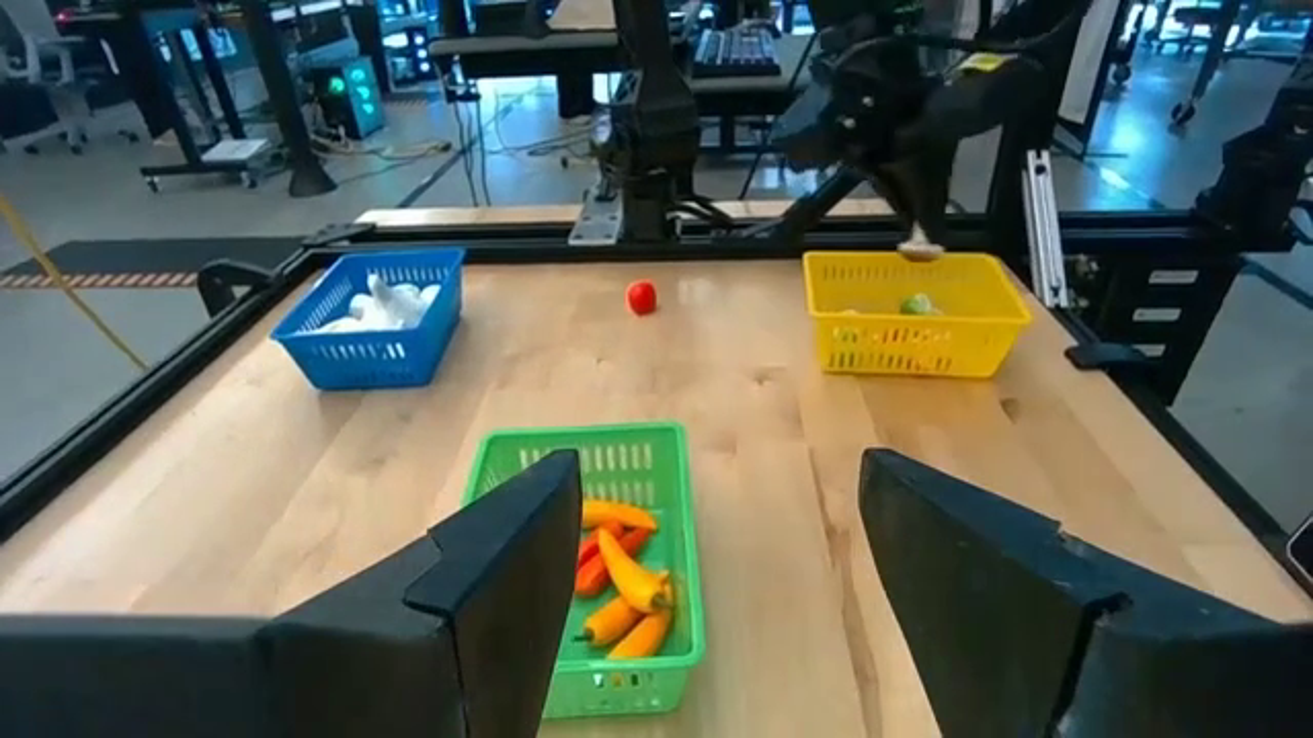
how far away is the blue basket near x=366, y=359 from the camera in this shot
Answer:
498 millimeters
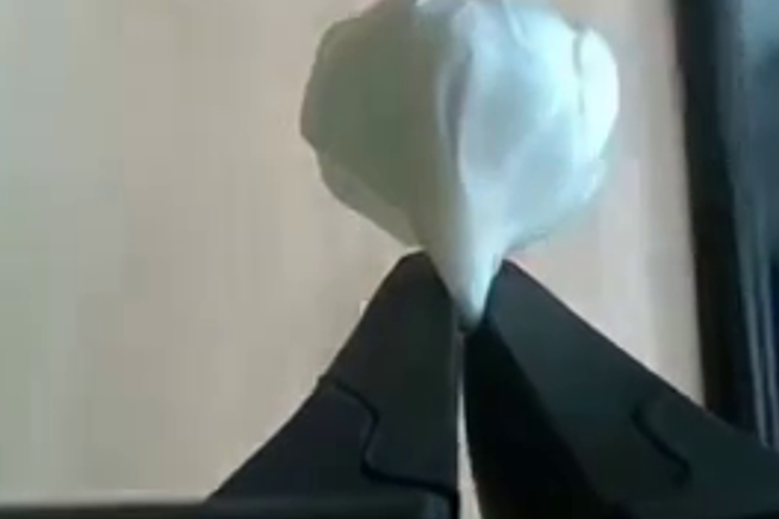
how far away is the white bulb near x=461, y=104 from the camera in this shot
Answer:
97 millimeters
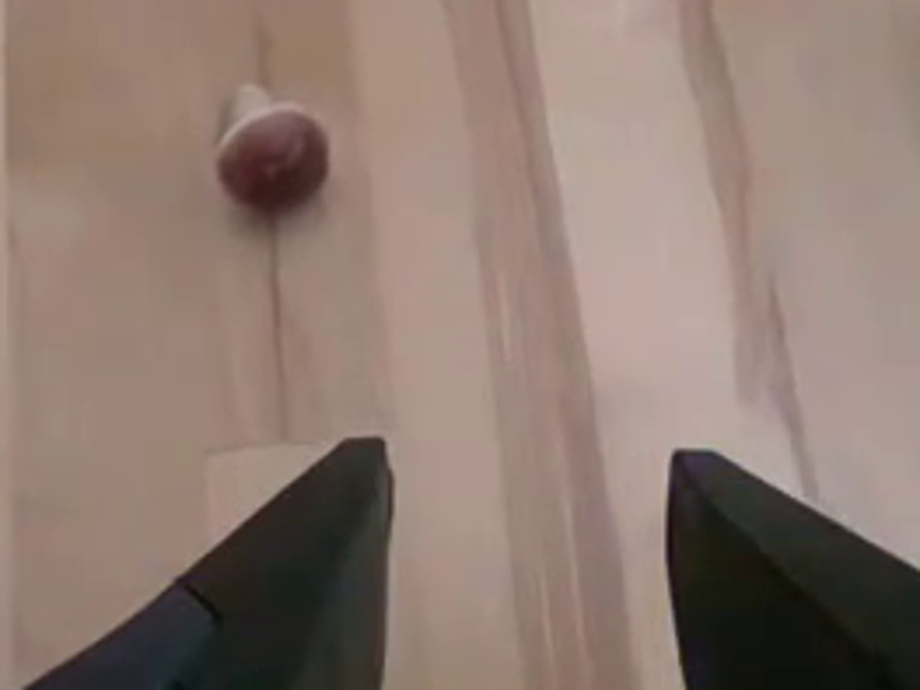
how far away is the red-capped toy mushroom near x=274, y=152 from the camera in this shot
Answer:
264 millimeters
